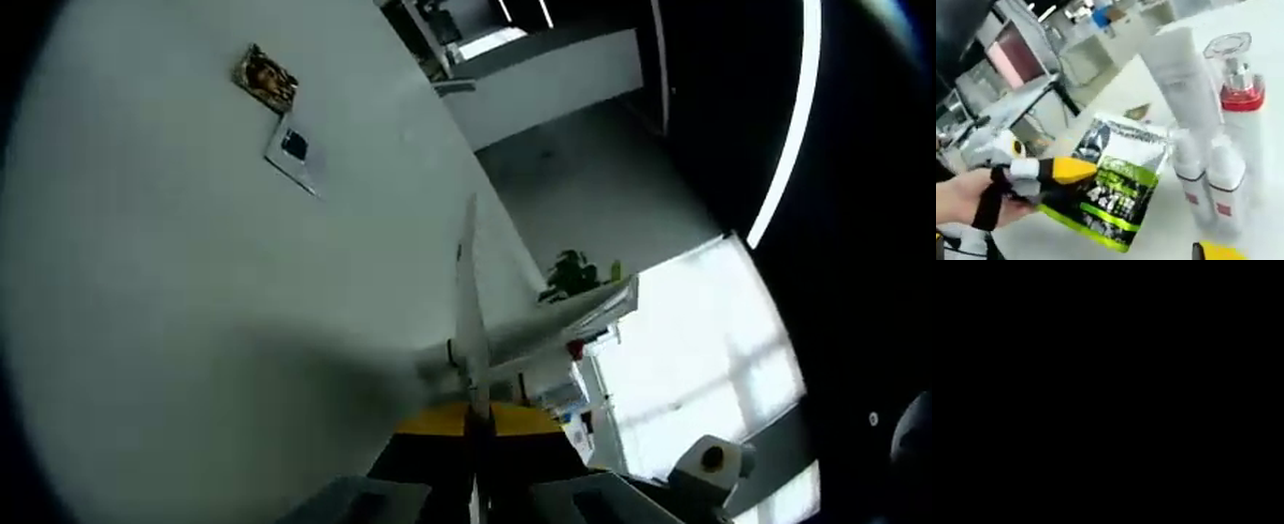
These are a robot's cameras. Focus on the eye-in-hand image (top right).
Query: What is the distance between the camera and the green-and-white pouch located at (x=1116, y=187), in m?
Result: Somewhere near 0.237 m.
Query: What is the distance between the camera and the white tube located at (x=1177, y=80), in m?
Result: Somewhere near 0.184 m.
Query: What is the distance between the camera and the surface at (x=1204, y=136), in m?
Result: Somewhere near 0.159 m.
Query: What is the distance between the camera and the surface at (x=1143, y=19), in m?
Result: Somewhere near 2.442 m.
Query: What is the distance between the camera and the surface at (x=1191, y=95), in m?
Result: Somewhere near 0.183 m.
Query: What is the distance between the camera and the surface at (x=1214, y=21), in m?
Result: Somewhere near 0.736 m.
